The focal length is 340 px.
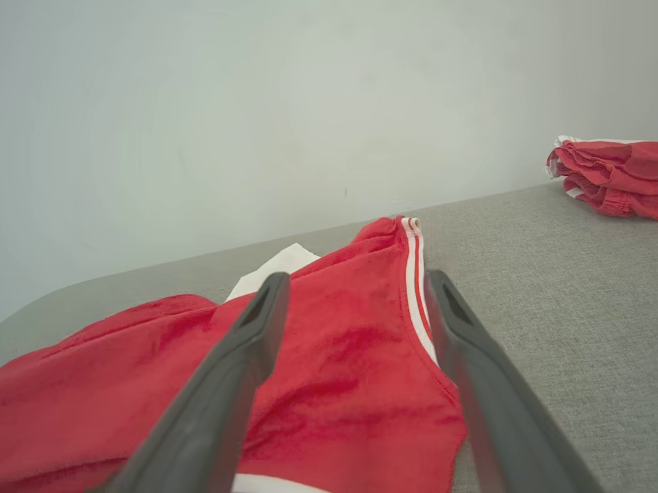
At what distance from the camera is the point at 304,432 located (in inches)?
6.86

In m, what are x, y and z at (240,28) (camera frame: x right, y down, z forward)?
(-0.132, -0.329, 0.543)

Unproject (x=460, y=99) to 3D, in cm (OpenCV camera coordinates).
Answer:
(20.5, -23.1, 52.2)

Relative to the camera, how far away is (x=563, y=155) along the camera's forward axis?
34.2 centimetres

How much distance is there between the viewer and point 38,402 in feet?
0.776

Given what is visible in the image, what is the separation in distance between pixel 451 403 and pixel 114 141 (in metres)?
0.727

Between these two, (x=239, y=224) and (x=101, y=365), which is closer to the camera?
(x=101, y=365)

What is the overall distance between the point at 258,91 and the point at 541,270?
0.510 metres

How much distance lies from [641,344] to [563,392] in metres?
0.060

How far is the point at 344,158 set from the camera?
0.595 meters

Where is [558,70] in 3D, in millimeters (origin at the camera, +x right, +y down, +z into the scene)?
(342, -265, 478)

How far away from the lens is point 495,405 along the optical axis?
0.061 metres

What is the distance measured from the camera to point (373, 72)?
53.1cm

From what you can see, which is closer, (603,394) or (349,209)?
(603,394)

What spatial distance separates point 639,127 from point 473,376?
65.8 cm

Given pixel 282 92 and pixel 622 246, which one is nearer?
pixel 622 246

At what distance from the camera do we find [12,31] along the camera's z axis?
0.611 metres

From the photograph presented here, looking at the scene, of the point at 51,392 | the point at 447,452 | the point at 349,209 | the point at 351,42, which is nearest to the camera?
the point at 447,452

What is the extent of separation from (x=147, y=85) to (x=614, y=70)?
740 millimetres

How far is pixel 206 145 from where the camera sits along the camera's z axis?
63.2 cm

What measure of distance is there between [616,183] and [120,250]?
0.860 meters

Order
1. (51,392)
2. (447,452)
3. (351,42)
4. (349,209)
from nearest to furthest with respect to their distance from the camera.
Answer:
(447,452) < (51,392) < (351,42) < (349,209)

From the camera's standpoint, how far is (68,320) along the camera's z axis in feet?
1.386
